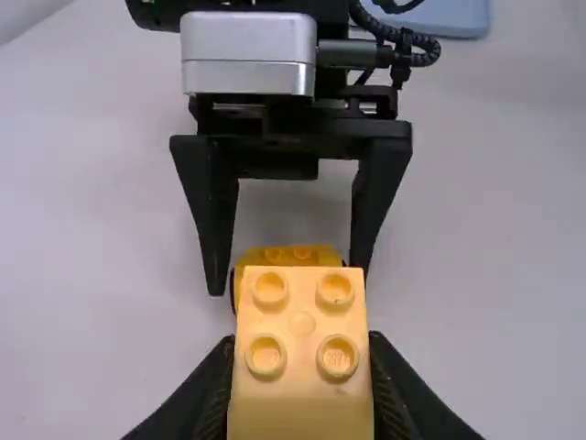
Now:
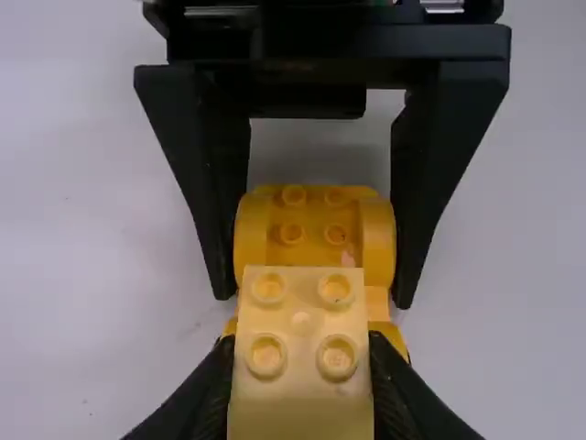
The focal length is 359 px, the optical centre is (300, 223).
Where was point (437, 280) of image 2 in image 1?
[412, 346]
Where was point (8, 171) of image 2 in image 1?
[120, 214]
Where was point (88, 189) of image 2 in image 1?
[170, 235]
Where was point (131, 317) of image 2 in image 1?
[184, 332]
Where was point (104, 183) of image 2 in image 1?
[182, 233]
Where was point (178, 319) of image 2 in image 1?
[216, 339]
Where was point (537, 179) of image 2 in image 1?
[511, 280]
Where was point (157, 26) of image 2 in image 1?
moved
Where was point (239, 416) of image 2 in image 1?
moved
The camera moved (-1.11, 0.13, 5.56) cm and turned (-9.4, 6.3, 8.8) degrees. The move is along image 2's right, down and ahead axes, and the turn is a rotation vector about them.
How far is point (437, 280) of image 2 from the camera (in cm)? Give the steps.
Same point in image 1: (412, 346)
Lens distortion: small
Without the rotation = (412, 346) rotated by (9.4, -6.3, -8.8) degrees = (379, 267)
Disparity in x = 379 - 437 = -58 px
Pixels from centre = 379 - 300 = 79 px
Depth = (focal length * move right - pixels from centre * move ahead) / disparity = (359 * (-1.11) - 79 * 5.56) / (-58) = (-398.49 - 439.24) / (-58) = -837.73 / (-58) = 14.4 cm
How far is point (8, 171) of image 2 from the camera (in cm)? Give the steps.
Same point in image 1: (120, 214)
Lens distortion: small
Without the rotation = (120, 214) rotated by (9.4, -6.3, -8.8) degrees = (61, 185)
Disparity in x = 61 - 8 = 53 px
Pixels from centre = 61 - 300 = -239 px
Depth = (focal length * move right - pixels from centre * move ahead) / disparity = (359 * (-1.11) - (-239) * 5.56) / 53 = (-398.49 - (-1328.84)) / 53 = 930.35 / 53 = 17.6 cm
